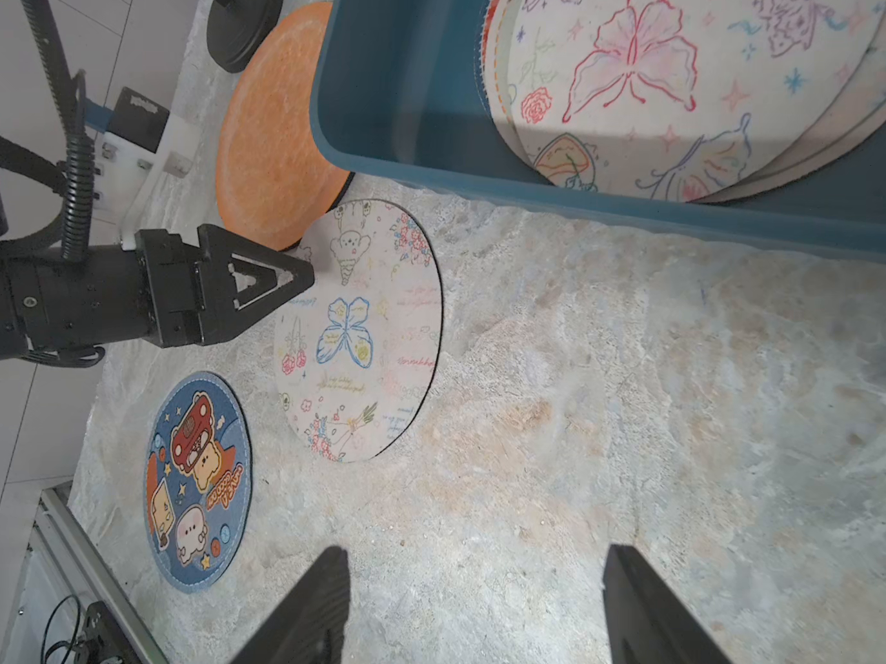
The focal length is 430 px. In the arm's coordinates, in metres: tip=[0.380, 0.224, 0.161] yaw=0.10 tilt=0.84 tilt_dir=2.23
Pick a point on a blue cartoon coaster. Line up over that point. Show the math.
Blue cartoon coaster: at (199, 469)
Going straight down, the gripper lands at: (628, 480)
Gap right in the image ~ -0.395 m
Gap up in the image ~ -0.019 m, after correcting for the viewing angle (in raw pixels, the point is above the landing spot)
Image right, in the arm's axes = (cos(yaw), sin(yaw)) = (cos(0.10), sin(0.10)) = (0.995, 0.100)
Image up, in the arm's axes = (-sin(yaw), cos(yaw)) = (-0.100, 0.995)
Move = gap right * image right + gap up * image up = -0.395 * (0.995, 0.100) + (-0.019) * (-0.100, 0.995) = (-0.391, -0.058) m
Target = tip + move = (0.380, 0.224) + (-0.391, -0.058) = (-0.011, 0.166) m
Distance to move = sqrt((-0.391)**2 + (-0.058)**2) = 0.395 m
Lined up before the move (within 0.02 m)? 0.395 >= 0.02, so no
